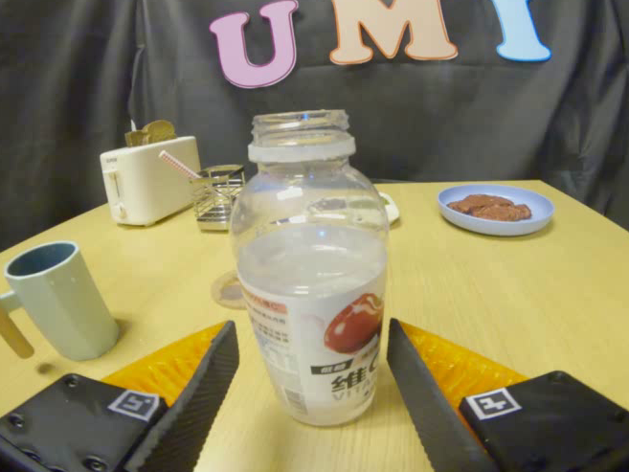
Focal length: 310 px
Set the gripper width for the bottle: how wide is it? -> roughly 5.8 centimetres
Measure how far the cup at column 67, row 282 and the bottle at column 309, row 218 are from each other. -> roughly 22.2 centimetres
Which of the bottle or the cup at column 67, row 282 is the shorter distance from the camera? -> the bottle
